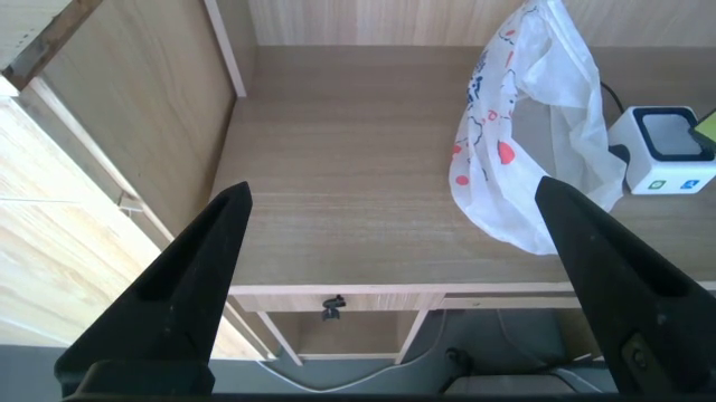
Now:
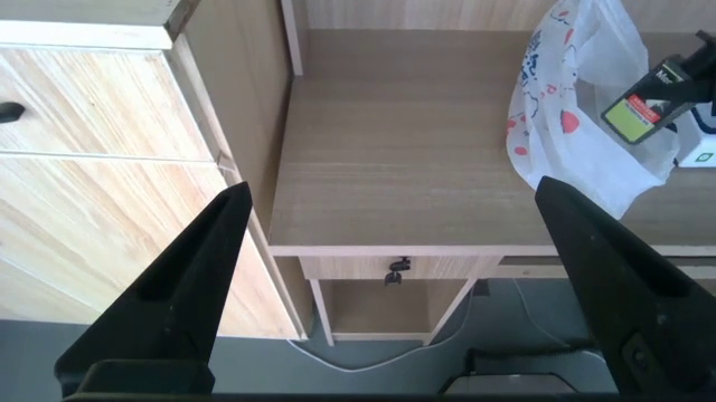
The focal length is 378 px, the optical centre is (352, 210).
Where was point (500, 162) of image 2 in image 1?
[444, 190]
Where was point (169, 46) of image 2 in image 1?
[15, 93]
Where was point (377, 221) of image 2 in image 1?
[307, 257]
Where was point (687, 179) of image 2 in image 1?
[638, 208]
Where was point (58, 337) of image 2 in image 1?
[18, 359]
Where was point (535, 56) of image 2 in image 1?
[479, 78]
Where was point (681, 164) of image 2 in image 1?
[634, 191]
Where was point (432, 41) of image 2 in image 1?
[386, 58]
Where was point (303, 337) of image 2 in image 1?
[271, 357]
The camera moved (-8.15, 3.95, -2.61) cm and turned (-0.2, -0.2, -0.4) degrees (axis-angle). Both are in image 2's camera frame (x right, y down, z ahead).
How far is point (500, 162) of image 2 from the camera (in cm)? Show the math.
In image 1: (444, 190)
Lens distortion: small
With the camera's turn undone = (444, 190) rotated by (0.2, 0.2, 0.4) degrees = (446, 189)
Disparity in x = 446 - 500 = -54 px
Pixels from centre = 446 - 352 = 94 px
Depth = (focal length · move right - pixels from centre · move ahead) / disparity = (378 · (-8.15) - 94 · (-2.61)) / (-54) = (-3080.7 - (-245.34)) / (-54) = -2835.36 / (-54) = 52.5 cm
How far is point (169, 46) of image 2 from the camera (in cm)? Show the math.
In image 1: (15, 93)
Lens distortion: small
With the camera's turn undone = (15, 93) rotated by (0.2, 0.2, 0.4) degrees = (18, 90)
Disparity in x = 18 - 169 = -151 px
Pixels from centre = 18 - 352 = -334 px
Depth = (focal length · move right - pixels from centre · move ahead) / disparity = (378 · (-8.15) - (-334) · (-2.61)) / (-151) = (-3080.7 - 871.74) / (-151) = -3952.44 / (-151) = 26.2 cm
